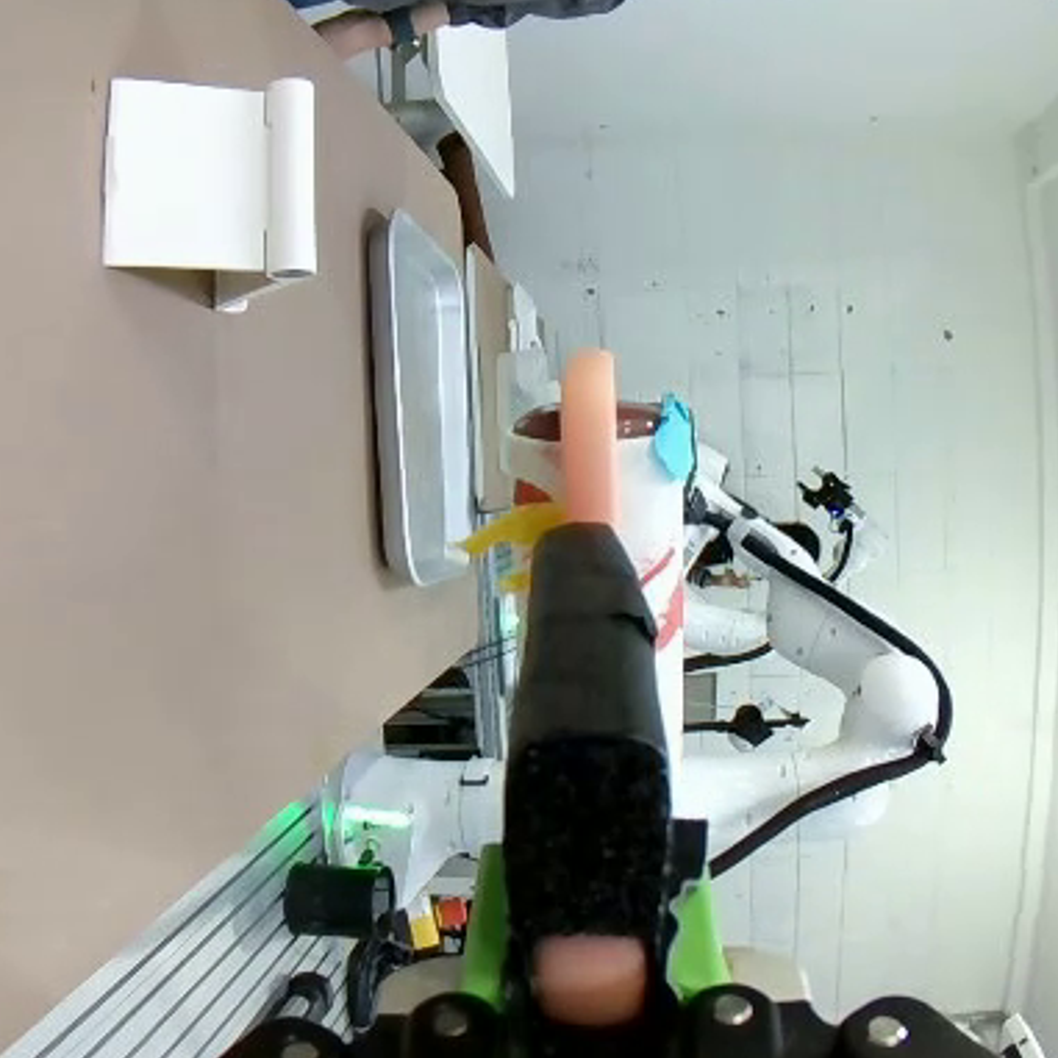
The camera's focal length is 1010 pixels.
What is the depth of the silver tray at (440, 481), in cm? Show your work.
Real size: about 36.7 cm
Edges: (415, 222), (430, 580)
Size in the image = sqrt((430 - 415)^2 + (580 - 222)^2) = 358 px
Distance = focal length * real size / size in the image = 1010 * 36.7 / 358 = 103.5 cm
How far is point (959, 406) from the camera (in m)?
3.485
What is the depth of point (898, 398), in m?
3.534
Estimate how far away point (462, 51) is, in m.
1.349
